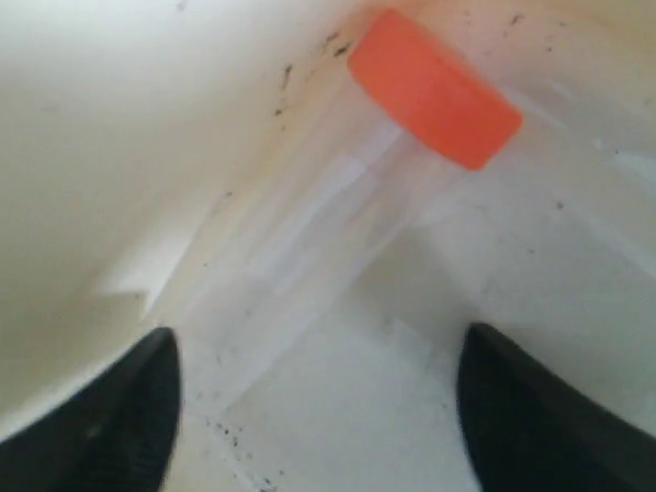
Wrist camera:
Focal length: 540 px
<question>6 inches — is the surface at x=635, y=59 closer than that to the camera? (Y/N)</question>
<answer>Y.</answer>
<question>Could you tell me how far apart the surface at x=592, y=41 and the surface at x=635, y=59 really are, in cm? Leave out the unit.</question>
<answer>0.8</answer>
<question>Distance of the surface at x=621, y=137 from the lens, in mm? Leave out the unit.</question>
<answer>98</answer>
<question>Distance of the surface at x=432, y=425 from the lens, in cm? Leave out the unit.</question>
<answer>12.5</answer>
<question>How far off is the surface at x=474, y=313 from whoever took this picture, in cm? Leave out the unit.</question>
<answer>11.6</answer>
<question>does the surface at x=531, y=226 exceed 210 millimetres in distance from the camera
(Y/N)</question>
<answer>N.</answer>
